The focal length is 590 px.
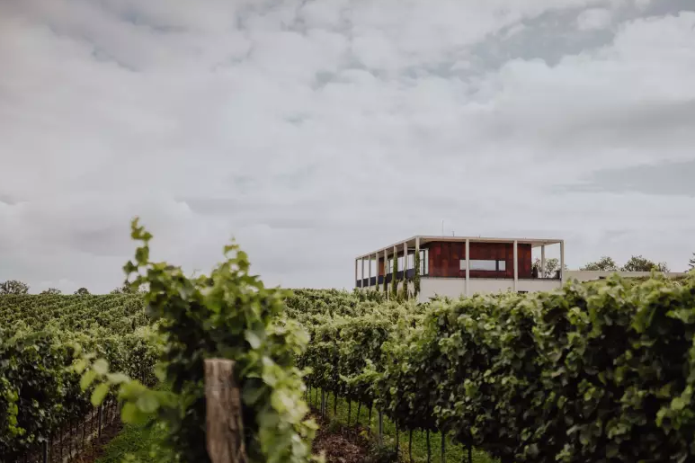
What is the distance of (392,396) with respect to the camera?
11.0 metres

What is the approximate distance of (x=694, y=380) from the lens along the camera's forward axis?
4.62m

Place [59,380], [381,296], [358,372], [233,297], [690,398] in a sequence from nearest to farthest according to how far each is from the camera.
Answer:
[233,297], [690,398], [59,380], [358,372], [381,296]

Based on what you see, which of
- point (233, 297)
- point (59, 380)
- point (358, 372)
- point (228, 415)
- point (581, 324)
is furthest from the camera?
point (358, 372)

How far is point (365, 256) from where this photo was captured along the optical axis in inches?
2759

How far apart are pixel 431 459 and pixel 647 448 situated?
28.4 ft

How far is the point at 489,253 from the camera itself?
5334cm

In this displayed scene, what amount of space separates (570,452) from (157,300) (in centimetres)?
427

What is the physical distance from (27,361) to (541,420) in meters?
8.17

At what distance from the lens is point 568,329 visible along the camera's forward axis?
20.2 ft

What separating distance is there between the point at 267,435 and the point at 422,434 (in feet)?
42.9

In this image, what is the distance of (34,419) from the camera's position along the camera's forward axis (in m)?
9.67

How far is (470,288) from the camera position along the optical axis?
5098 centimetres

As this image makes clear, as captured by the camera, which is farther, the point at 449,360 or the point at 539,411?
the point at 449,360

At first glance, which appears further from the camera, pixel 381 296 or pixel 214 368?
pixel 381 296

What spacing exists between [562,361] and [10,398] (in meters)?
7.35

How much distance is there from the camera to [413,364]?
397 inches

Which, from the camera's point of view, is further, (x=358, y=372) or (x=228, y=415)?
(x=358, y=372)

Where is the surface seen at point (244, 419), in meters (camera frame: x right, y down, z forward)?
(-0.59, 1.08, 3.37)

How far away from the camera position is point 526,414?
6654mm

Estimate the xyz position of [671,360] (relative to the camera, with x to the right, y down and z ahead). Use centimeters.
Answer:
(273, 110, 499)

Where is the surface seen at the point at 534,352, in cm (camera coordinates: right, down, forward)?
(219, 143, 692)

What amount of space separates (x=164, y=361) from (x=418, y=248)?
157 ft
